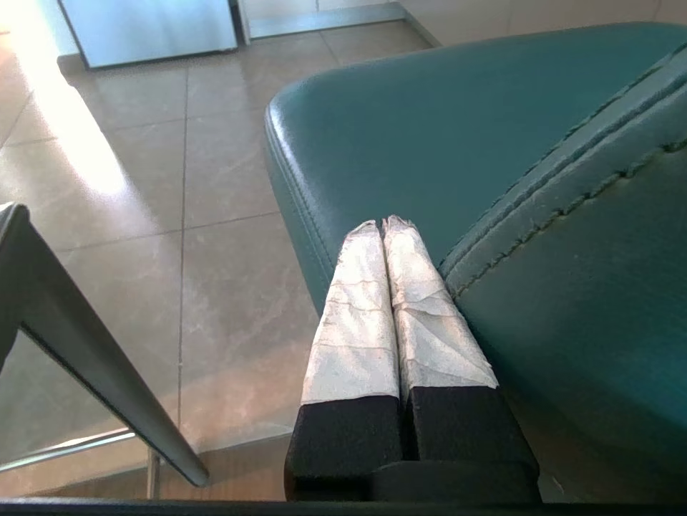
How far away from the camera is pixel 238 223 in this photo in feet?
3.736

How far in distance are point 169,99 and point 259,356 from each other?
3.548 feet

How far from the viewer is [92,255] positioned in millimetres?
1075

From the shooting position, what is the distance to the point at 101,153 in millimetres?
1355

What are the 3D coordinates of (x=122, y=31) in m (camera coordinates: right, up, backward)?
(-0.831, 0.851, -1.743)

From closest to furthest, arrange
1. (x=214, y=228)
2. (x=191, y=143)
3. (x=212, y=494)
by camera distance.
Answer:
(x=212, y=494) < (x=214, y=228) < (x=191, y=143)

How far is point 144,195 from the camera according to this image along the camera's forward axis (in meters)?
1.217

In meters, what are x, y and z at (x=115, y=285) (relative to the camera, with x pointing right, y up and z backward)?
(-0.498, -0.060, -1.010)

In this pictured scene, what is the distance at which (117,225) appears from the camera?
1.141 metres

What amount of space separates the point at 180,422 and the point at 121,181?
29.63 inches

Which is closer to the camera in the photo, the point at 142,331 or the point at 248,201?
the point at 142,331

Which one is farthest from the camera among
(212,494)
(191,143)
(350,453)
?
(191,143)

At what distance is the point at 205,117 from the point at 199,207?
1.453 feet

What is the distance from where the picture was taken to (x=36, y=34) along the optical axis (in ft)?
6.381

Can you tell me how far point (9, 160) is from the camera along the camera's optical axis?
52.67 inches

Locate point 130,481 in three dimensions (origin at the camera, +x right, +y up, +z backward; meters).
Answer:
(-0.337, -0.354, -0.723)

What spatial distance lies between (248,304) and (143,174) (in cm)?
57.6

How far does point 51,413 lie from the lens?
80.0cm

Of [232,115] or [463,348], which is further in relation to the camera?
[232,115]

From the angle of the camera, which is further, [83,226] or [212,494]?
[83,226]

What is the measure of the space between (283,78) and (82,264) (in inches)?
37.59

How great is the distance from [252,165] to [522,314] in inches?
50.21

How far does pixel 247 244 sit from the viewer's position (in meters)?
1.091
